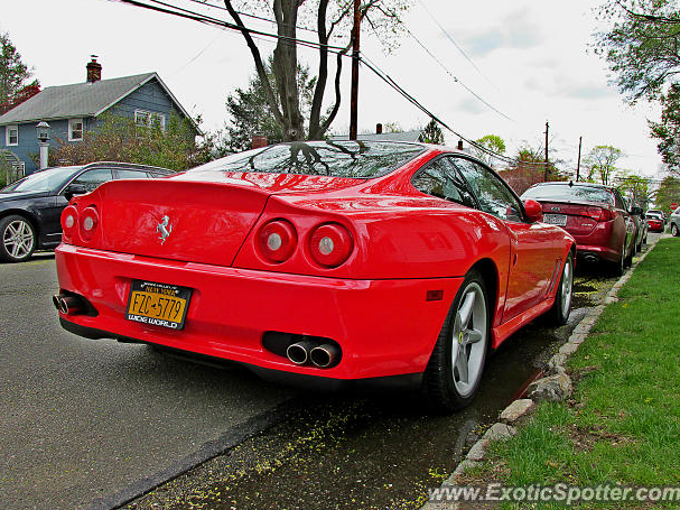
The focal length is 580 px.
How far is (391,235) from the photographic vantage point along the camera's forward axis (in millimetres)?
2497

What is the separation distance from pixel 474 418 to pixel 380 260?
1.16 metres

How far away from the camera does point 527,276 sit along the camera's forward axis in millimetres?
4078

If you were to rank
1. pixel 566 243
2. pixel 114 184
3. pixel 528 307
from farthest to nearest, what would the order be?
1. pixel 566 243
2. pixel 528 307
3. pixel 114 184

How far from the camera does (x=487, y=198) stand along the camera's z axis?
3952 mm

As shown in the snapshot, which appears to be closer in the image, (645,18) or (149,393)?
(149,393)

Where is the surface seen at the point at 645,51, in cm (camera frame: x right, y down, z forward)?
(852, -568, 1613)

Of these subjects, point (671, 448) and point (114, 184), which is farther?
point (114, 184)

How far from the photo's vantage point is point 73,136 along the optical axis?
32.0 metres

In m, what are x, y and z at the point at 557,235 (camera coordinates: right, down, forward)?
(1.86, -0.16, 4.96)

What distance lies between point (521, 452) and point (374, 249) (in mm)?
1043

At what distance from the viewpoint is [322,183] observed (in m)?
2.93

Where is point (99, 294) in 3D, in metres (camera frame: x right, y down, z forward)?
(-1.22, 0.20, 2.92)

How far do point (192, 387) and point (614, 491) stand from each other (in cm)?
215

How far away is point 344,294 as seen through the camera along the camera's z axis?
230cm

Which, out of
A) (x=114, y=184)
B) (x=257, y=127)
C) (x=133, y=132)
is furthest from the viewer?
(x=257, y=127)

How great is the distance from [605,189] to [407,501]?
819 cm

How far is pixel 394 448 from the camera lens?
8.49 feet

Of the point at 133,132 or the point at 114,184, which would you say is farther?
the point at 133,132

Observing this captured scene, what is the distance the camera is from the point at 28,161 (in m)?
34.1

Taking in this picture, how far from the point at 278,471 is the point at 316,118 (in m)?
18.4

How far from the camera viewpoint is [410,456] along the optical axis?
2.52m

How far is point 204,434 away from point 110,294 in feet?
2.78
